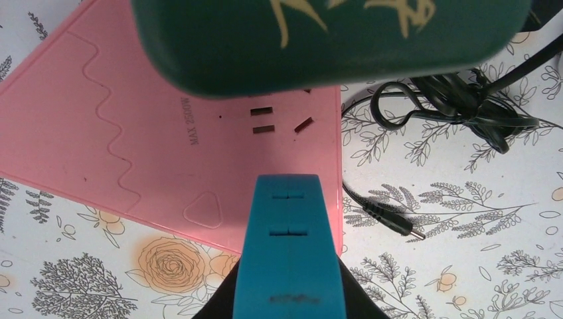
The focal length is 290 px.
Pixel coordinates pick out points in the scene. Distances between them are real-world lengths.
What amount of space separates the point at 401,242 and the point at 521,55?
10.5 cm

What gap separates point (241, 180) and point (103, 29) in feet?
0.203

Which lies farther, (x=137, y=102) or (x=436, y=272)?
(x=436, y=272)

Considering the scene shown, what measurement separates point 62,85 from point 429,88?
12.3 centimetres

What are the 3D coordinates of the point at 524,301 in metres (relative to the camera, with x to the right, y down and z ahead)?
(0.149, 0.088, 0.175)

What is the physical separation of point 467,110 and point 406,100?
0.027 m

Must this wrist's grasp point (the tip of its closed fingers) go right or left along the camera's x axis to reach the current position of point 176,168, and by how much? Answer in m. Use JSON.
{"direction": "left", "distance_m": 0.038}

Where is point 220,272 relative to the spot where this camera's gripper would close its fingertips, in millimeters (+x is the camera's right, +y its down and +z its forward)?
(-37, 30, 68)

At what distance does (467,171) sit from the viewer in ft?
0.471

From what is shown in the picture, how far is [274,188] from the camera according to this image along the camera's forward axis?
0.073m

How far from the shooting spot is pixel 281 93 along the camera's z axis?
0.096 meters

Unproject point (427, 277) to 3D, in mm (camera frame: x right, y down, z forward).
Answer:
(85, 70, 167)

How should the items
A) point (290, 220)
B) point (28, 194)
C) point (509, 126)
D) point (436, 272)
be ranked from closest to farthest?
point (290, 220) < point (509, 126) < point (28, 194) < point (436, 272)

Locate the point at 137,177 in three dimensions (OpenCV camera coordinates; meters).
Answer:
(-0.049, 0.006, 0.096)

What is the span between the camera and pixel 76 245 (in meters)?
0.155

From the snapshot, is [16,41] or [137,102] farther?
[16,41]

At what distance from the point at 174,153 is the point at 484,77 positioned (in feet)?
0.442

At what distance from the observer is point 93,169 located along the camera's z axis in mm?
92

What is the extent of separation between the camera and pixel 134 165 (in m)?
0.095

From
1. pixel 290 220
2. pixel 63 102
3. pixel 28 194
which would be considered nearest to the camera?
pixel 290 220

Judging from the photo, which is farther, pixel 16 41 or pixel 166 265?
pixel 166 265

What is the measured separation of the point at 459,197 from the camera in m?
0.149

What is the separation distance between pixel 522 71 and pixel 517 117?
4.6 cm

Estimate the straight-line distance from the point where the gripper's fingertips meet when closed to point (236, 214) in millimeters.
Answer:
27

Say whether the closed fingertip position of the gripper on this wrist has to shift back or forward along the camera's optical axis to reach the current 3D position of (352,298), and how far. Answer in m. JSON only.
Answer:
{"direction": "back", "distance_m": 0.036}

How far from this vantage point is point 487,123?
11.2 cm

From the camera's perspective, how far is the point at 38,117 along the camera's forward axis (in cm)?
8.4
